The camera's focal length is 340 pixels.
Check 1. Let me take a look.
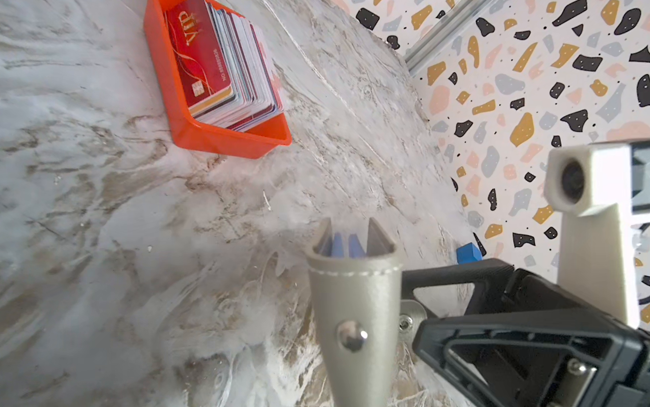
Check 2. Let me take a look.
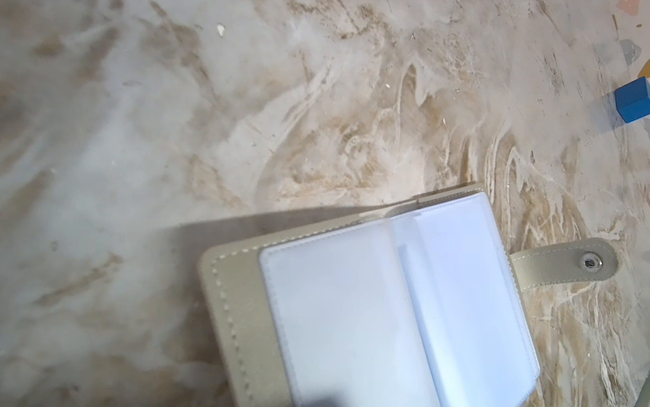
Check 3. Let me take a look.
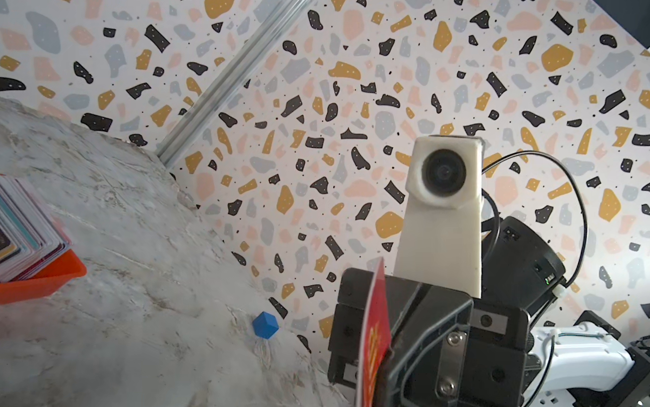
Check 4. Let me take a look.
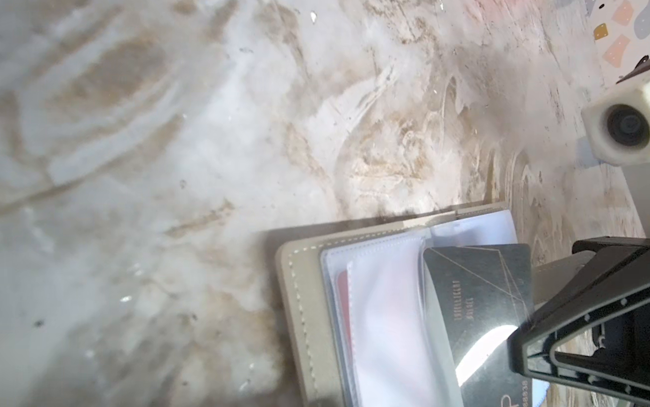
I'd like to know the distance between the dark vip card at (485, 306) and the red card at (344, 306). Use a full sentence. The direct distance between the dark vip card at (485, 306) and the red card at (344, 306) works out to 2.6 inches.
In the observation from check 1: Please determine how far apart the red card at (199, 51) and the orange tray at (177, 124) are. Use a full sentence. Going straight from the red card at (199, 51) to the orange tray at (177, 124) covers 2.5 inches.
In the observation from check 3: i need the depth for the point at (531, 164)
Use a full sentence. The distance from the camera to the point at (531, 164) is 27.8 inches.
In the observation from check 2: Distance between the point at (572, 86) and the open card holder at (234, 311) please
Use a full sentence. Taking depth into account, the point at (572, 86) and the open card holder at (234, 311) are 14.5 inches apart.
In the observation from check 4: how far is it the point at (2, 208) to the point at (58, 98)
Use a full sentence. The actual distance between the point at (2, 208) and the point at (58, 98) is close to 1.0 inches.
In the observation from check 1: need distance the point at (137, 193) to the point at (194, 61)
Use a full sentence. The actual distance between the point at (137, 193) and the point at (194, 61) is close to 4.4 inches.
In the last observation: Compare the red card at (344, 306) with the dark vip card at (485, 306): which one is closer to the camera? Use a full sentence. Between the dark vip card at (485, 306) and the red card at (344, 306), the nearer to the camera turns out to be the red card.
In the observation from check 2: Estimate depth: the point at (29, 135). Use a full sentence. The camera's distance to the point at (29, 135) comes out to 3.6 inches.
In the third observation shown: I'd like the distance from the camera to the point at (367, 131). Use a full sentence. The camera's distance to the point at (367, 131) comes out to 31.2 inches.
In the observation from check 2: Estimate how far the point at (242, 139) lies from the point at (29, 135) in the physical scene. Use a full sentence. A straight line from the point at (29, 135) to the point at (242, 139) would be 2.0 inches long.
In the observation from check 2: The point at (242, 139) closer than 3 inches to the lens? No
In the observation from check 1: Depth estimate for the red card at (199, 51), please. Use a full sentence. The red card at (199, 51) appears at a camera distance of 11.6 inches.
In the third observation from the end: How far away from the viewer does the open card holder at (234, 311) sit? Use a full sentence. The range from the camera to the open card holder at (234, 311) is 3.5 inches.
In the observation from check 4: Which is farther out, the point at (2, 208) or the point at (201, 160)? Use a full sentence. Checking the point at (2, 208) against the point at (201, 160), the farther from the camera turns out to be the point at (201, 160).
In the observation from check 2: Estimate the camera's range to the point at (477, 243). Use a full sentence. In camera coordinates, the point at (477, 243) has a depth of 6.0 inches.
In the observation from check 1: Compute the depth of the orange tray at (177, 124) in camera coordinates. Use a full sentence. The camera's distance to the orange tray at (177, 124) comes out to 10.5 inches.
